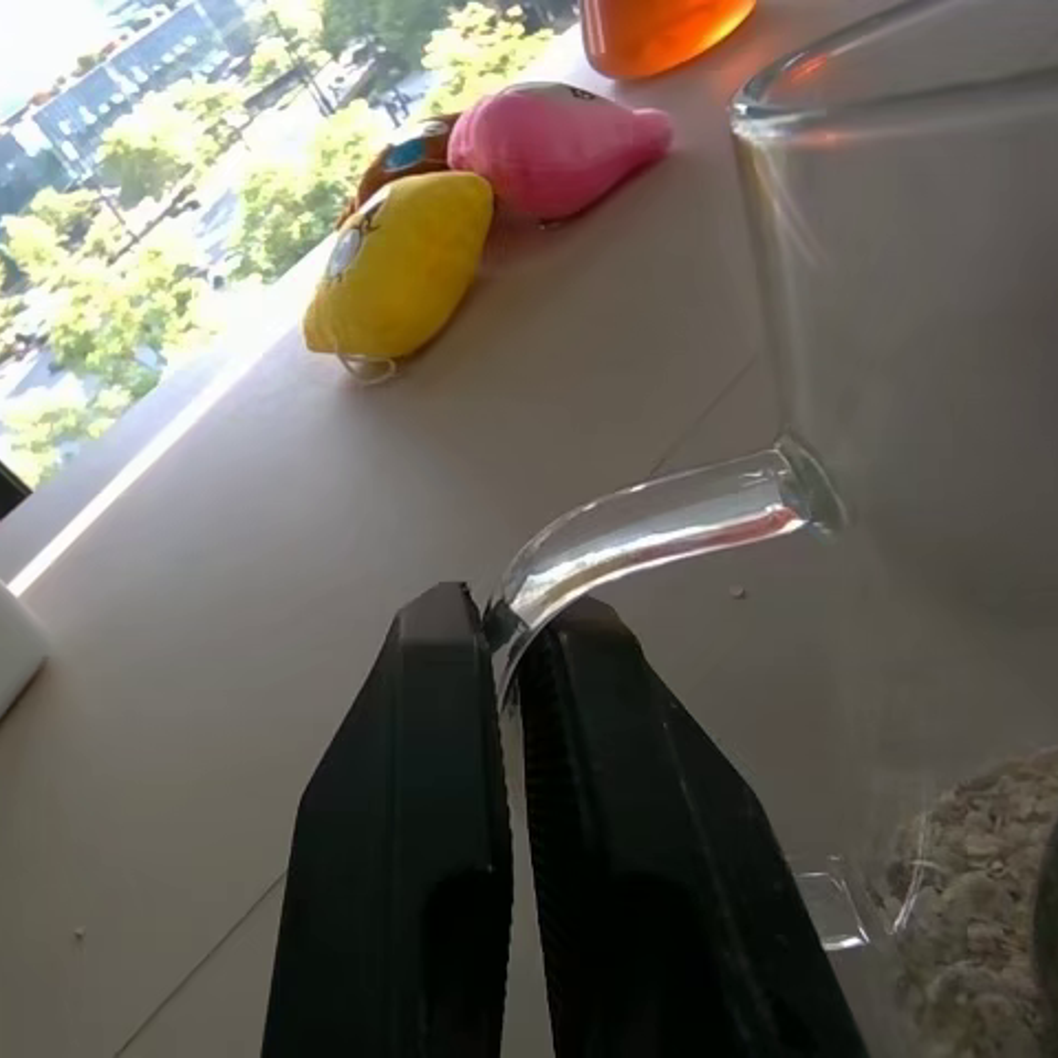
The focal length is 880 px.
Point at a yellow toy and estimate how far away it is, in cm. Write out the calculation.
Location: (406, 258)
Endpoints: (336, 240), (462, 294)
Span in the image = √((462 − 336)² + (294 − 240)²) = 137 px
True span ≈ 5.9 cm
Distance from the camera = focal length × true span / span in the image = 880 × 5.9 / 137 = 37.9 cm
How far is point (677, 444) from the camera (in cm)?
22.8
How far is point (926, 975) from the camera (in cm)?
11.5
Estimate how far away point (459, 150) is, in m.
0.41
